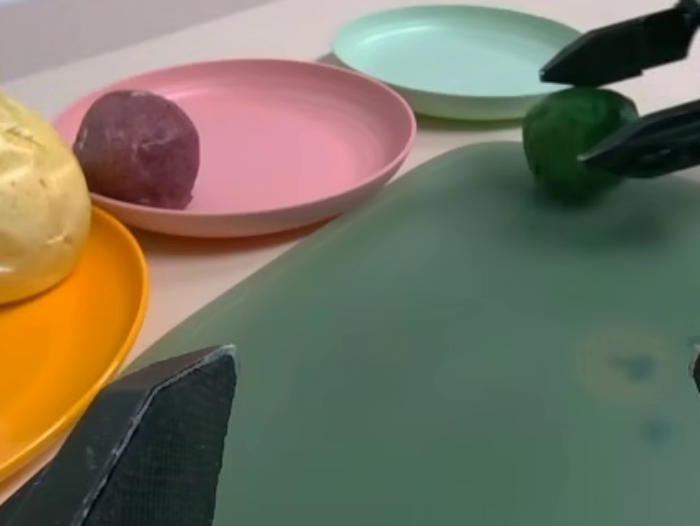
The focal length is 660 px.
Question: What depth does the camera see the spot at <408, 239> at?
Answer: About 30.1 cm.

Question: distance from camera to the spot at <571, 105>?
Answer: About 30.2 cm.

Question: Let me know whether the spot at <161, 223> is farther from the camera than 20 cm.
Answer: Yep.

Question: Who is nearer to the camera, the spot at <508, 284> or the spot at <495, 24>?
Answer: The spot at <508, 284>.

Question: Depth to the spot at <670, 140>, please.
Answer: About 27.2 cm.

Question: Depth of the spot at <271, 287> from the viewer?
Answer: About 27.4 cm.

